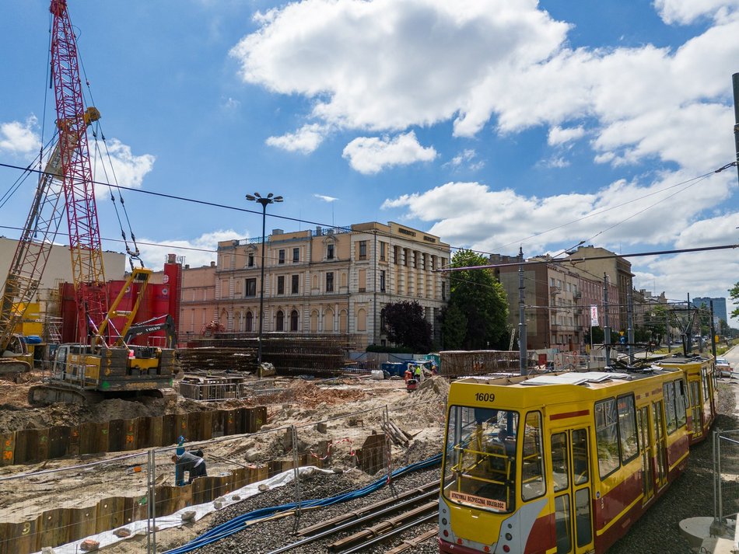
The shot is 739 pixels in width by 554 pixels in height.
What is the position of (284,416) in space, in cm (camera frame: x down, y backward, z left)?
(649, -2381, 395)

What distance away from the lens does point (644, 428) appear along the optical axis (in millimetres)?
9773

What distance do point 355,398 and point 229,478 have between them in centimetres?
1879

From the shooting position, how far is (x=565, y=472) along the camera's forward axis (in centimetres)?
721

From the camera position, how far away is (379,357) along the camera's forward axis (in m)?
51.0

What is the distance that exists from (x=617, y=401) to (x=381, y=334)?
4622 cm

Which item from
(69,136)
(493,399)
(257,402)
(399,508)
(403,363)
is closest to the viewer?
(493,399)

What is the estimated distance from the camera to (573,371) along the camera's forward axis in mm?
10195

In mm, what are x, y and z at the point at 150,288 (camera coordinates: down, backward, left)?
(1265, -55750, 23747)

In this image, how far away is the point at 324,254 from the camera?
59.0m

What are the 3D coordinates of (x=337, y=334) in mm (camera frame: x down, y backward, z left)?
(6124, -54688, 3434)

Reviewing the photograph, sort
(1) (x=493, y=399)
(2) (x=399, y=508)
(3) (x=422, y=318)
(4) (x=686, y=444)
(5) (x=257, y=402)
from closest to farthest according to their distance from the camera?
(1) (x=493, y=399) < (2) (x=399, y=508) < (4) (x=686, y=444) < (5) (x=257, y=402) < (3) (x=422, y=318)

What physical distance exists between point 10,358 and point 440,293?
44.2 meters

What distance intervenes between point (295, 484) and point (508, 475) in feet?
18.2

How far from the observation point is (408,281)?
195 ft

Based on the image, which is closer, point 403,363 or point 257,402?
point 257,402

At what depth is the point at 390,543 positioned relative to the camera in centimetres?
912

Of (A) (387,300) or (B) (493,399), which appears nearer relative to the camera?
(B) (493,399)

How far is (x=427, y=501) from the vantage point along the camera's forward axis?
11.2 metres

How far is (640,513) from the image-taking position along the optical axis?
31.1 ft

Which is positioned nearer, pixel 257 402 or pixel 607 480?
pixel 607 480

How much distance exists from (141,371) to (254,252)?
40.1m

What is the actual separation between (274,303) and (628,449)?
182ft
